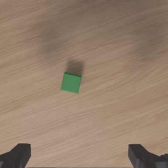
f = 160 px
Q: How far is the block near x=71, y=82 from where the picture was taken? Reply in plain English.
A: 20.5 centimetres or so.
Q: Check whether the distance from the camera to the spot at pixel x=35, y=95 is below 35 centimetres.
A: yes
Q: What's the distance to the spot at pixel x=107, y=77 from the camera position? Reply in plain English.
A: It's 22.8 centimetres away.
